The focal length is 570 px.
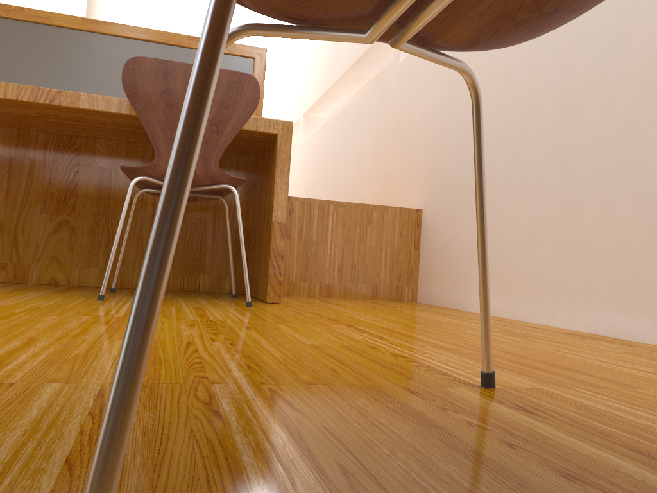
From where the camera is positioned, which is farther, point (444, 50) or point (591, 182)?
point (591, 182)

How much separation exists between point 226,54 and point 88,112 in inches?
29.9

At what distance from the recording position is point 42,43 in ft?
7.01

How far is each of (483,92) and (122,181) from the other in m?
1.40

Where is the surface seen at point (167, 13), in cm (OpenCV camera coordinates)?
(-206, -298, 726)

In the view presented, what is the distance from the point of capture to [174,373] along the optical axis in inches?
25.4

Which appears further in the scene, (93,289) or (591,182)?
(93,289)

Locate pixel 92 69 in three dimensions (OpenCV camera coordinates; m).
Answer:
(-0.91, -0.68, 2.18)

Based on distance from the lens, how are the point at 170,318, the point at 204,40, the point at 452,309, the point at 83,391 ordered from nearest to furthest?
the point at 204,40, the point at 83,391, the point at 170,318, the point at 452,309

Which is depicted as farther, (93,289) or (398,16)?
(93,289)

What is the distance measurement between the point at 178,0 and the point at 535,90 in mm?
6104

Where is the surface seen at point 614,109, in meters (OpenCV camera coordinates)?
(0.74, -0.36, 1.48)

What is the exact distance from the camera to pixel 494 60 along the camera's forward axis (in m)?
2.06

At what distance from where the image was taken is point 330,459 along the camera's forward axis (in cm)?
39

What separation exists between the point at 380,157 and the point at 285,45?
4.23 m

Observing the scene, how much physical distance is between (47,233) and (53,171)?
23 centimetres

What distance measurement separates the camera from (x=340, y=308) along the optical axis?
1.84 meters

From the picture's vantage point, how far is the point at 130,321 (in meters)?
0.24

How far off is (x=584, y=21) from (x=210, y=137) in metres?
1.12

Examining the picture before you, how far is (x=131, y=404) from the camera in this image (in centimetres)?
23

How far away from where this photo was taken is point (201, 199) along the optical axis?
6.46 ft

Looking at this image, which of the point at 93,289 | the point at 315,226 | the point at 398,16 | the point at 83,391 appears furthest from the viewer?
the point at 315,226

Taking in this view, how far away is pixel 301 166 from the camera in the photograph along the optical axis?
4988mm
